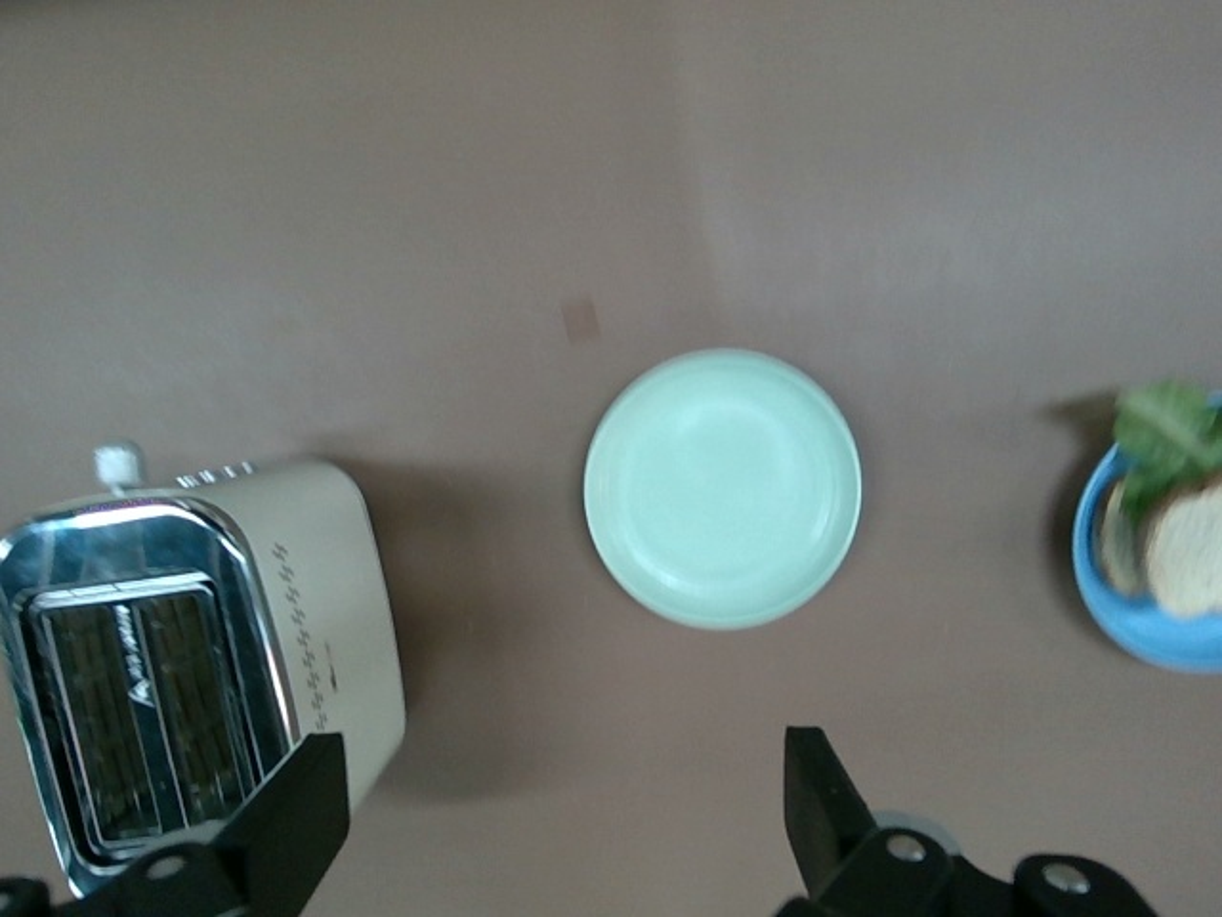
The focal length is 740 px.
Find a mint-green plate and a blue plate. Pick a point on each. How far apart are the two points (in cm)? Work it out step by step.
Mint-green plate: pixel (724, 486), depth ≈ 55.0 cm
Blue plate: pixel (1144, 621), depth ≈ 54.6 cm
Gap across the image ≈ 32.9 cm
Depth gap = 55.0 - 54.6 = 0.4 cm
Total distance = √(gap across the image² + depth gap²) = √(32.9² + 0.4²) = 32.9 cm
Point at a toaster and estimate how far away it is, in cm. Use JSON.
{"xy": [191, 669], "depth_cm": 41.7}
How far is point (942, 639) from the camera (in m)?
0.56
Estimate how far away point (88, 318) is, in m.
0.56
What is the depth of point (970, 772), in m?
0.58
